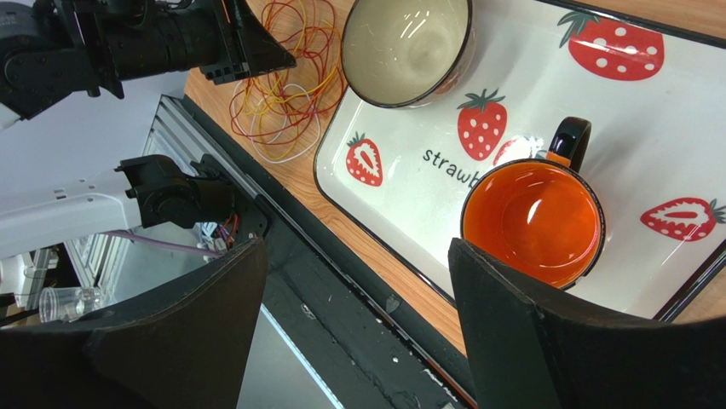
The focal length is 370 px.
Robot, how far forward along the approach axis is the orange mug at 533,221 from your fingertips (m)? about 0.100 meters
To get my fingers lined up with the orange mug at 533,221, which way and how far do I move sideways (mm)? 147 millimeters right
